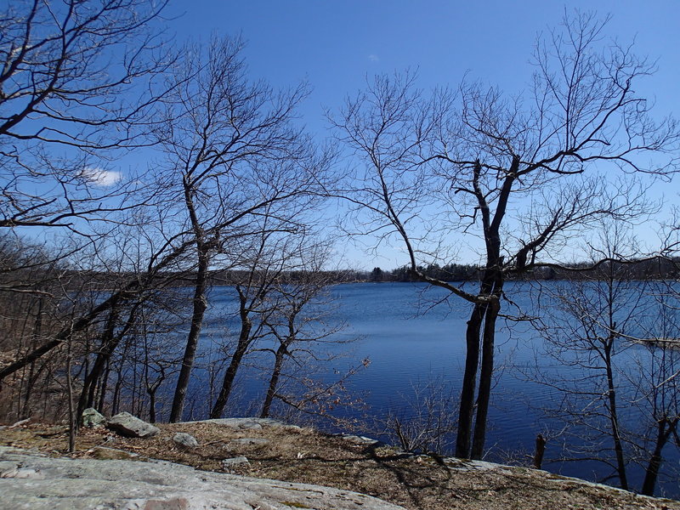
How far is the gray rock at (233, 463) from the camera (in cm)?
553.9
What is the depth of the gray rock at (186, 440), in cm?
632.8
